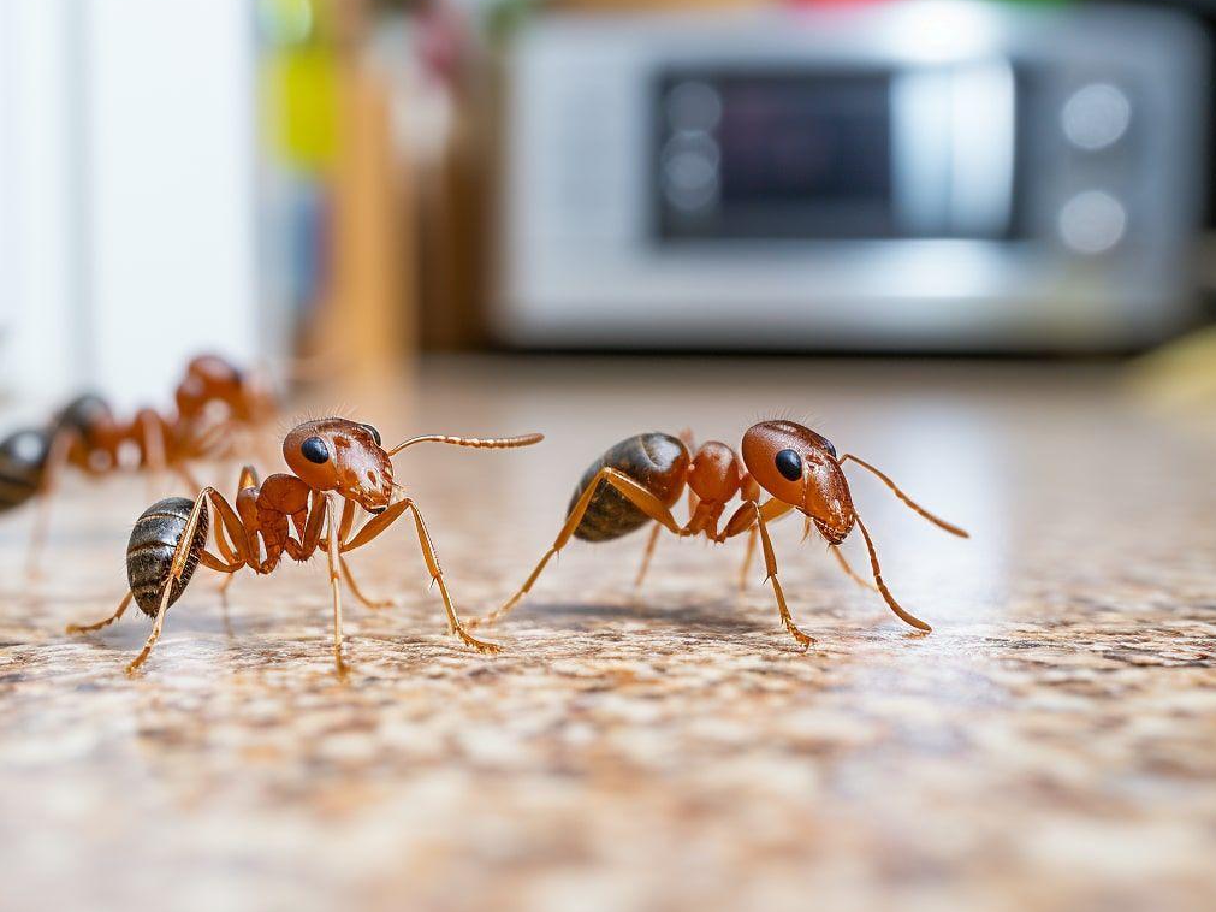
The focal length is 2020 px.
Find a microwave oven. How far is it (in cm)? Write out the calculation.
Pixel: (855, 178)
Opposite edges: (508, 189), (1202, 169)
Apparent size = sqrt((1202 - 508)^2 + (189 - 169)^2) = 694 px
Actual size: about 47.0 cm
Depth = focal length * actual size / apparent size = 2020 * 47.0 / 694 = 136.8 cm
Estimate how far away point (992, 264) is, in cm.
134.6
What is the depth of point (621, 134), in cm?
139.6
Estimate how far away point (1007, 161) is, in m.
1.347
